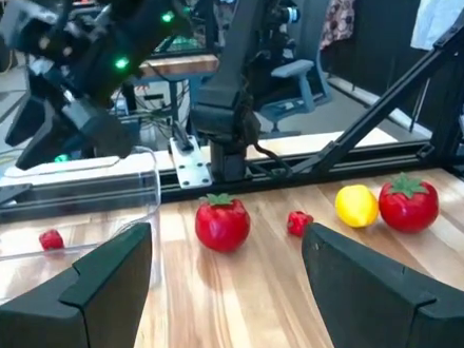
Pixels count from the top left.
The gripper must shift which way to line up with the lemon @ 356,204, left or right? Right
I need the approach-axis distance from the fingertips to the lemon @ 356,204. 29.8 cm
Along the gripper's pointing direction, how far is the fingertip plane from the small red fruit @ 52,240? 28.2 cm
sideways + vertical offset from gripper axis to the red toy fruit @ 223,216 Right by 1.5 cm, down by 11.9 cm
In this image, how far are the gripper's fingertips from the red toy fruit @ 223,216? 28.8 cm
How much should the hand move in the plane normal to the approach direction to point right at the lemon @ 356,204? Right by 18.6 cm, down by 11.8 cm
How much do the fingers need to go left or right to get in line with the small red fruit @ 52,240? Left by 19.9 cm
